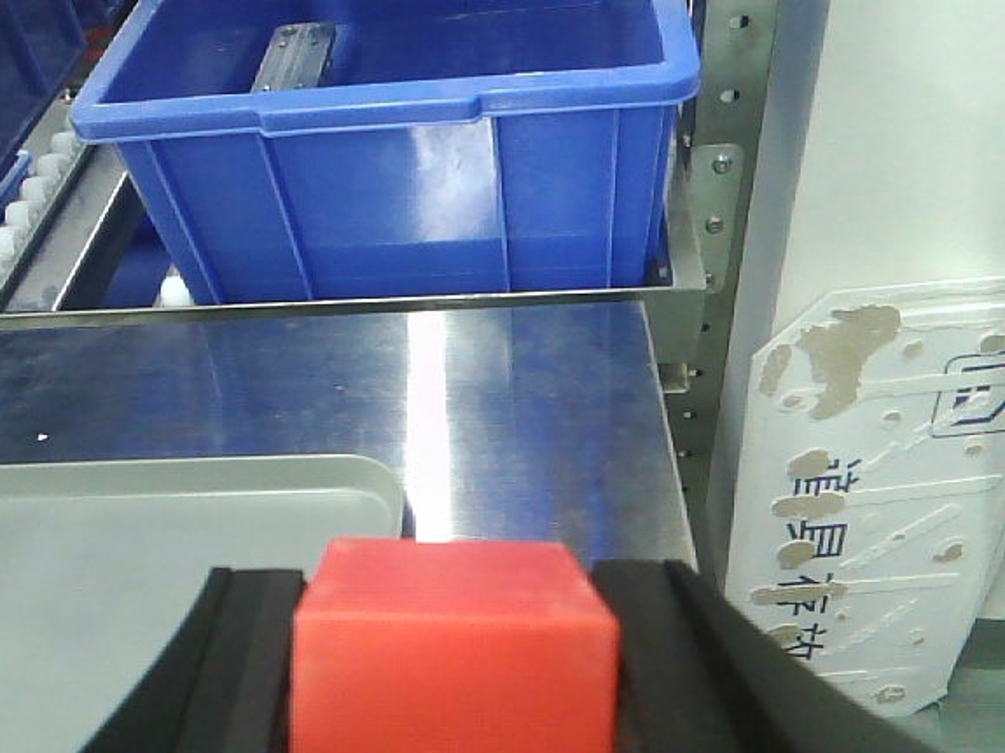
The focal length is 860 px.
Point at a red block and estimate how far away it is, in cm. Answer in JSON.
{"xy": [446, 699], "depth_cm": 8.9}
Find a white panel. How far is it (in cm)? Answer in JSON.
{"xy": [883, 488], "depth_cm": 93.3}
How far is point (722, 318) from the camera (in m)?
0.741
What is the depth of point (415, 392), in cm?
49.2
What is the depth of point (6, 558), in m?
0.439
